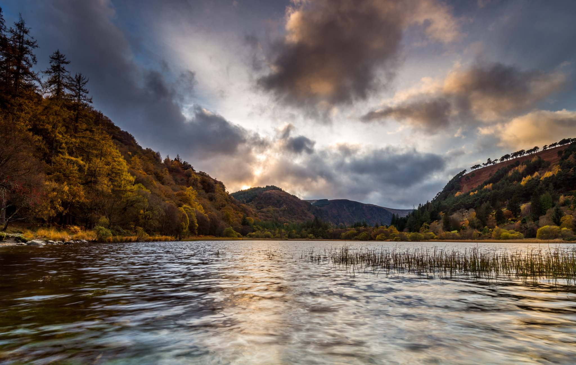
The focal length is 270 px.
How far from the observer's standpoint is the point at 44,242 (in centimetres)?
3397

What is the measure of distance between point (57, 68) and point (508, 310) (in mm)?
72739

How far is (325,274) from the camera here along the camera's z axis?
719 inches

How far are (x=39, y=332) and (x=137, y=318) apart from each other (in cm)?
198

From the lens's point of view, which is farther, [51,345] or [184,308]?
[184,308]

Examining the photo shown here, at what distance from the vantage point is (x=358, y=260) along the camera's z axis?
2836cm

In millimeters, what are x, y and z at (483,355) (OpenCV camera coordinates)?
(3946, 3481, 5355)

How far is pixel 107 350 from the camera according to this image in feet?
16.7

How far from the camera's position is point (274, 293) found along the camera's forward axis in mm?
11336

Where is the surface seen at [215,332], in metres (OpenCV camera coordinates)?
(-1.73, 3.59, 6.34)

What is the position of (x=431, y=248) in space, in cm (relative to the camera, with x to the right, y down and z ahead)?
(3379, 1552, 6247)

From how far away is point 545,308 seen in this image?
920 cm

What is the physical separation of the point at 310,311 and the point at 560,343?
6.08 m

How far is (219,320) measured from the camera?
7355 millimetres

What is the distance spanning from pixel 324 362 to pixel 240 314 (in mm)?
3939

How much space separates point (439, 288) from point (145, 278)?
593 inches

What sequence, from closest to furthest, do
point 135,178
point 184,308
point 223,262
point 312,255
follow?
point 184,308 → point 223,262 → point 312,255 → point 135,178

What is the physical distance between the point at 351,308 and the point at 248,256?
964 inches

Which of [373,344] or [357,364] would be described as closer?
[357,364]

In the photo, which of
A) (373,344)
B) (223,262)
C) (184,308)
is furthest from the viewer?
(223,262)

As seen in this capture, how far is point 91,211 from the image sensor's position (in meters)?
50.7

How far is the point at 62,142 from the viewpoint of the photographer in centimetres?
4653
